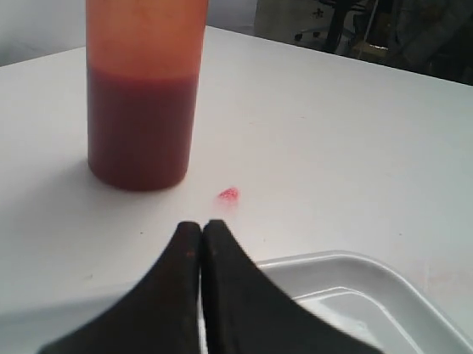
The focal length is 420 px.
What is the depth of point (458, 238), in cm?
26.7
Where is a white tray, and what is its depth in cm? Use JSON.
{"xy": [371, 297], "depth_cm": 21.0}
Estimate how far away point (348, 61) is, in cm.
63.2
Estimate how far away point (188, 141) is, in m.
0.275
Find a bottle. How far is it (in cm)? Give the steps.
Location: (146, 82)
Edges: (87, 81), (198, 81)
Apparent size = 198 − 87 = 111 px
Physical size ≈ 6.4 cm
Depth = focal length × physical size / apparent size = 420 × 6.4 / 111 = 24.2 cm
